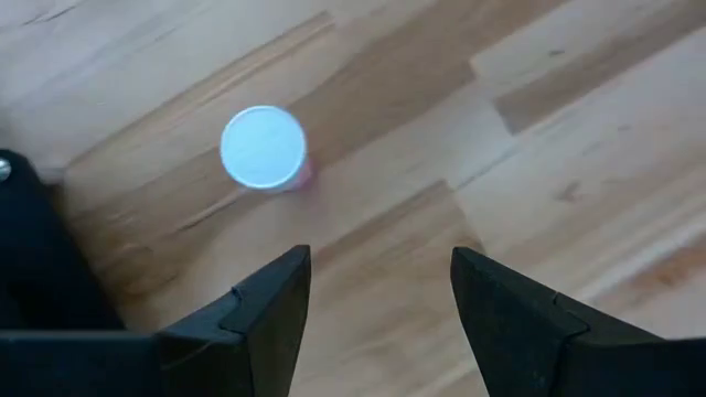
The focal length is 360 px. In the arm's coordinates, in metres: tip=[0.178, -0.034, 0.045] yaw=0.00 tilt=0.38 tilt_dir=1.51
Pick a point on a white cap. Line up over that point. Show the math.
White cap: at (263, 148)
Where the gripper would land: (374, 244)
Error right in the picture ~ -0.040 m
Error up in the picture ~ 0.037 m
Picture right, in the arm's axes = (cos(yaw), sin(yaw)) = (cos(0.00), sin(0.00)) = (1.000, 0.000)
Picture up, in the arm's axes = (-sin(yaw), cos(yaw)) = (0.000, 1.000)
Move = error right * picture right + error up * picture up = -0.040 * (1.000, 0.000) + 0.037 * (0.000, 1.000) = (-0.040, 0.037) m
Target = tip + move = (0.178, -0.034) + (-0.040, 0.037) = (0.138, 0.003) m
Distance to move = sqrt((-0.040)**2 + 0.037**2) = 0.054 m
Already lined up (within 0.02 m)? 0.054 >= 0.02, so no
